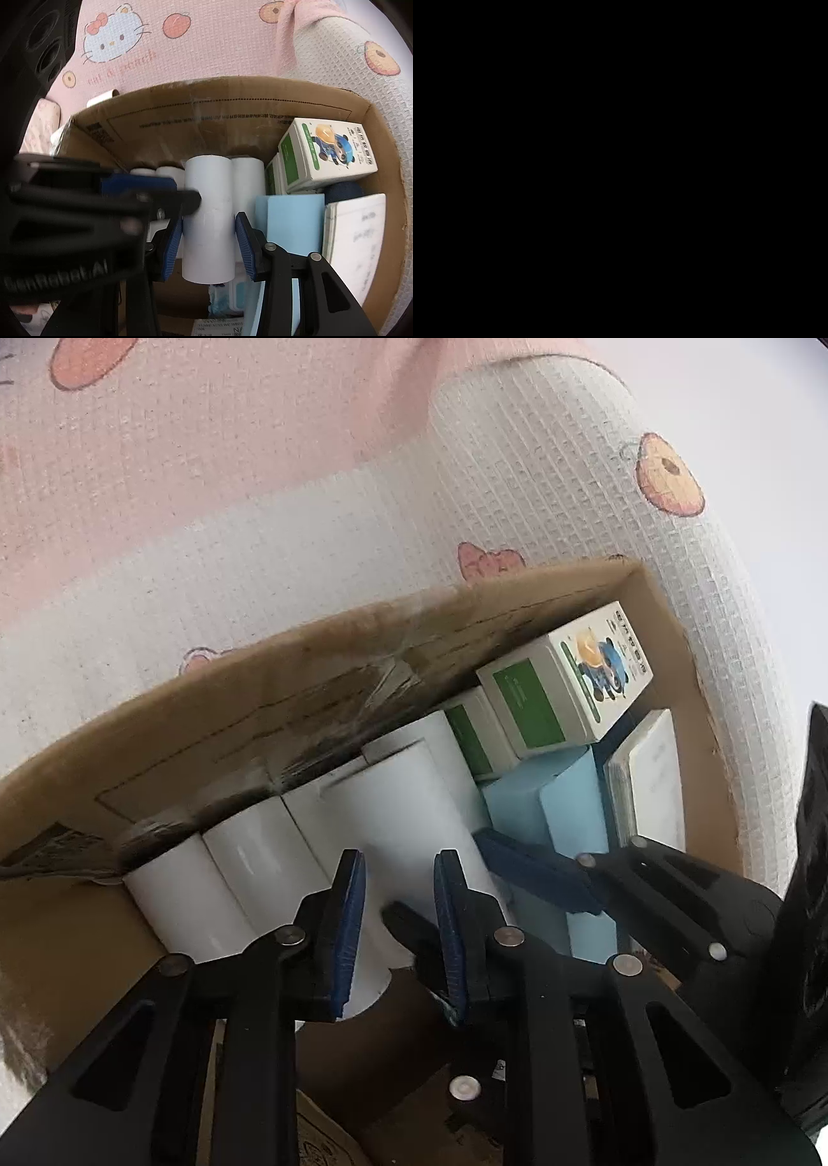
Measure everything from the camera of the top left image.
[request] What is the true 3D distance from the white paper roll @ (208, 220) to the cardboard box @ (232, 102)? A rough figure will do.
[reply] I get 9 cm.
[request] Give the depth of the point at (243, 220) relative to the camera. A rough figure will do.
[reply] About 10 cm from the camera.
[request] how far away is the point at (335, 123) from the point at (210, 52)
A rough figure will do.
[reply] I'd say 30 cm.
